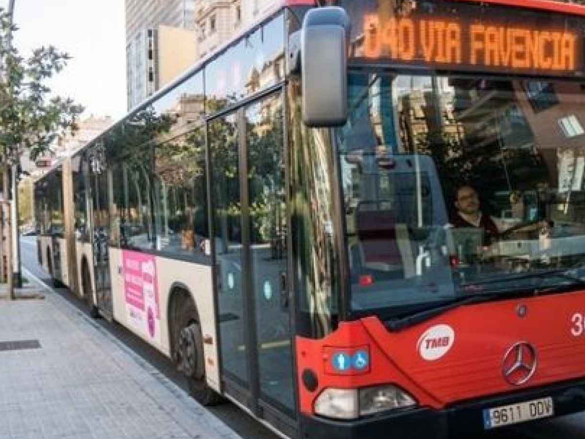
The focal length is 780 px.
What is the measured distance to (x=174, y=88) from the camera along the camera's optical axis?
707 centimetres

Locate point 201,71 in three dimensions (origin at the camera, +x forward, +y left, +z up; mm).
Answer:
(6209, 720, 1180)

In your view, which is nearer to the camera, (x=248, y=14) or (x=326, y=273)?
(x=326, y=273)

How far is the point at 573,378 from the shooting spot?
15.1ft

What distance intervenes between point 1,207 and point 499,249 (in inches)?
588

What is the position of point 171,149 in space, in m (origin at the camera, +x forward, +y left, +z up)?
(7.01, 1.09, 0.62)

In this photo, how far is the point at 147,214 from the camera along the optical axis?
26.3 ft

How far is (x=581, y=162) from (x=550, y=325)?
1.05m

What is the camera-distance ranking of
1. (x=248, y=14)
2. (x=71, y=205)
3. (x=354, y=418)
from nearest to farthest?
(x=354, y=418) < (x=71, y=205) < (x=248, y=14)

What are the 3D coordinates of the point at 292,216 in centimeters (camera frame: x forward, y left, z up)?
(427, 0, 2)

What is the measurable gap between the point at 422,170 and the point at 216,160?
191cm

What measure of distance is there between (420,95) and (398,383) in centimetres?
156

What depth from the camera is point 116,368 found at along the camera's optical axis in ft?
26.5

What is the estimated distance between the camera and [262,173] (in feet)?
15.7

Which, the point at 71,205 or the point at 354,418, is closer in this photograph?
the point at 354,418

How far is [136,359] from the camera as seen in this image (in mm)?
8644

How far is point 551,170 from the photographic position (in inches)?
184

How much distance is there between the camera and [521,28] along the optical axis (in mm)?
4565

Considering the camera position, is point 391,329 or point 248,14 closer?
point 391,329

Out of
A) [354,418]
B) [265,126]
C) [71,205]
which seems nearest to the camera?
[354,418]

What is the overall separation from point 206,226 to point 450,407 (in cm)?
247

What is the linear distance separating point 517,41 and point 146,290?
498 centimetres

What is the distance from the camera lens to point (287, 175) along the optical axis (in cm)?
432
